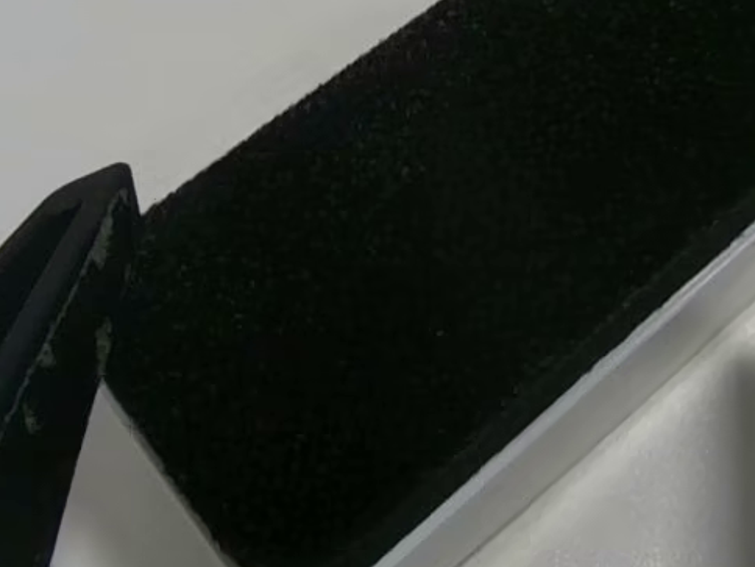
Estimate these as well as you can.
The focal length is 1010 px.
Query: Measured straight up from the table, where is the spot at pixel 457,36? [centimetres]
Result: 3.1 cm
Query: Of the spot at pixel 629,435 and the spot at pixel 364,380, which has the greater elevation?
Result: The spot at pixel 364,380
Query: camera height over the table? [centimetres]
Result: 14.1 cm
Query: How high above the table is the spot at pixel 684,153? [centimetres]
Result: 3.2 cm
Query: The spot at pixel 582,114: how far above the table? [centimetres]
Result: 3.1 cm
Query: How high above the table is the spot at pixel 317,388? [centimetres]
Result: 3.1 cm
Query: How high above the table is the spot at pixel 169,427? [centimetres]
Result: 3.0 cm
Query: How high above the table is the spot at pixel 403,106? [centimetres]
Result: 3.1 cm
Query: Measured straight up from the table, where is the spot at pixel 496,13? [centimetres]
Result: 3.1 cm
